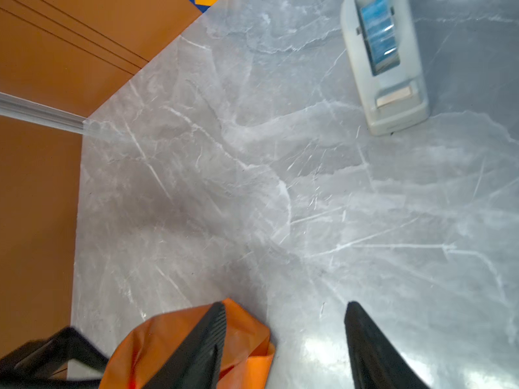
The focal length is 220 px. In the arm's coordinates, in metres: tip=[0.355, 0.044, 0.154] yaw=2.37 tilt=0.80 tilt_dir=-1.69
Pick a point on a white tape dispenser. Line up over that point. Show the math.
White tape dispenser: pixel (384, 64)
Spot straight below the gripper: (362, 264)
Offset right in the picture ≈ 0.035 m
Offset up in the picture ≈ 0.165 m
Picture right, in the arm's axes = (cos(yaw), sin(yaw)) = (cos(2.37), sin(2.37)) = (-0.717, 0.697)
Picture up, in the arm's axes = (-sin(yaw), cos(yaw)) = (-0.697, -0.717)
Move = offset right × picture right + offset up × picture up = 0.035 × (-0.717, 0.697) + 0.165 × (-0.697, -0.717) = (-0.140, -0.094) m
New position = tip + move = (0.355, 0.044) + (-0.140, -0.094) = (0.215, -0.050) m
Length of the move = √((-0.140)² + (-0.094)²) = 0.169 m
Lined up before moving (within 0.02 m)? 0.169 ≥ 0.02, so no
